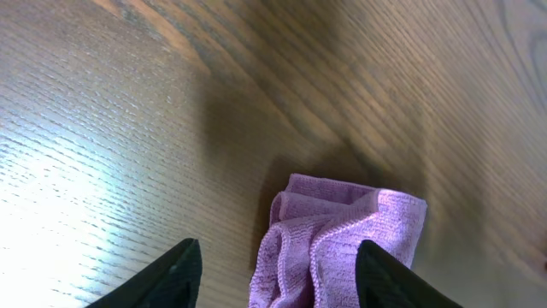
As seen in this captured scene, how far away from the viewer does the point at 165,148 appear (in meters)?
0.18

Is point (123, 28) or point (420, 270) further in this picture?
point (420, 270)

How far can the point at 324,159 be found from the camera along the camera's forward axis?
232mm

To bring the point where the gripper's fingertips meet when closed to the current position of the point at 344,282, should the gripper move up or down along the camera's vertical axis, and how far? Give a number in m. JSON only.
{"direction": "down", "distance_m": 0.062}

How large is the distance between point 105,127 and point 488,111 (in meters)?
0.37

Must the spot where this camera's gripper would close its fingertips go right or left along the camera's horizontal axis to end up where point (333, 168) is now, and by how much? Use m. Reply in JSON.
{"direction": "right", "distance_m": 0.050}

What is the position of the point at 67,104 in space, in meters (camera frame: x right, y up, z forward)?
(-0.119, 0.028, 0.157)

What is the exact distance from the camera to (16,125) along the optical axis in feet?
0.49

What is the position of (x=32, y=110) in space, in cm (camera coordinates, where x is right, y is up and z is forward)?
(-13.4, 2.4, 15.1)

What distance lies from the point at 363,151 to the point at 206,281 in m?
0.17

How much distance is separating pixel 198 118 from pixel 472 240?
13.84 inches

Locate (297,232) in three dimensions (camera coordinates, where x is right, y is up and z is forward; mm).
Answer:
(14, -48, 172)

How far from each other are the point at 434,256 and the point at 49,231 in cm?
35.3

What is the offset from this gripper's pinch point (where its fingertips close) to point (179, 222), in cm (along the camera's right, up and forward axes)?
(-6.6, -1.4, 9.7)

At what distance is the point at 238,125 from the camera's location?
7.83 inches

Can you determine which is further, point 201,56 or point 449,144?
point 449,144

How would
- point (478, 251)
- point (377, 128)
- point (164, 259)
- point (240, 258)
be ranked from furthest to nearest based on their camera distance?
1. point (478, 251)
2. point (377, 128)
3. point (240, 258)
4. point (164, 259)

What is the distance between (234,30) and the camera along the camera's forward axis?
188mm

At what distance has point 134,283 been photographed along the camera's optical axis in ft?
0.21

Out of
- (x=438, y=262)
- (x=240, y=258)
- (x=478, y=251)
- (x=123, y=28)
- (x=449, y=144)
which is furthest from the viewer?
(x=478, y=251)

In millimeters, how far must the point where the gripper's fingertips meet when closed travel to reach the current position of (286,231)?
75

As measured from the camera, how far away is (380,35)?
0.776 ft

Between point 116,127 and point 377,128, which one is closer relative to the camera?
point 116,127

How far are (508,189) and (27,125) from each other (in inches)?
18.84

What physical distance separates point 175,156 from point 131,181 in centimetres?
3.1

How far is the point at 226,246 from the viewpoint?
20.9 centimetres

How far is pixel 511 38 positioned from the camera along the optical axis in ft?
1.01
